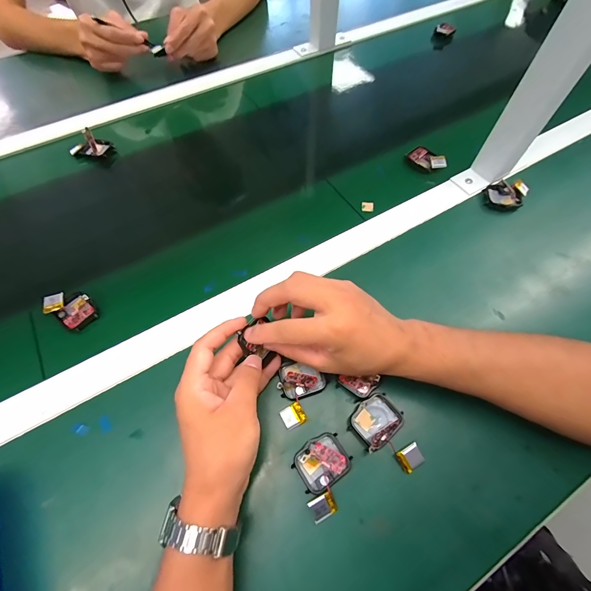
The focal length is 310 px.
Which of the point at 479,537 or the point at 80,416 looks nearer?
the point at 479,537

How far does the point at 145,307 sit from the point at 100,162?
420 mm

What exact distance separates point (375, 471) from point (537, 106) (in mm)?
445

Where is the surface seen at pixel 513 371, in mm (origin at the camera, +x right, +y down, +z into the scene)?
(181, 63, 259)

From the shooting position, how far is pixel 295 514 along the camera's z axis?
0.871ft

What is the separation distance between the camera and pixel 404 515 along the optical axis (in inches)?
10.19

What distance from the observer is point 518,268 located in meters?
0.37

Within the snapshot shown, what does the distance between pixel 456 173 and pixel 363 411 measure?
374 mm

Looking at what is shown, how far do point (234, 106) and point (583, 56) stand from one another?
0.89 m

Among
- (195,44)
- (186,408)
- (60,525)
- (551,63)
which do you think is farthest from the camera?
(195,44)

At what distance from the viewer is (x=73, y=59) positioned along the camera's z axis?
0.59 m

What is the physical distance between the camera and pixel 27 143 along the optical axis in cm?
51.5

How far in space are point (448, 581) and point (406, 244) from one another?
0.32m

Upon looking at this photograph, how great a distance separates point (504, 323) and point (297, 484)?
0.899 feet

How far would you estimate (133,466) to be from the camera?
280 mm

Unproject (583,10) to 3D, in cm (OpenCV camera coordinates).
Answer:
(26.0, -25.7, 28.1)

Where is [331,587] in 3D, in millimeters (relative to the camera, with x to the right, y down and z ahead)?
(28, 229, 244)

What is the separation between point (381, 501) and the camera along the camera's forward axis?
0.873 ft

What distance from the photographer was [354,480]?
0.28m

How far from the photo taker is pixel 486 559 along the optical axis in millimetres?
244

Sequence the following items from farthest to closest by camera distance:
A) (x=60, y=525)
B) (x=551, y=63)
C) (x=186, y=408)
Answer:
(x=551, y=63)
(x=60, y=525)
(x=186, y=408)

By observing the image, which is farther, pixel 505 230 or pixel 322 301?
pixel 505 230
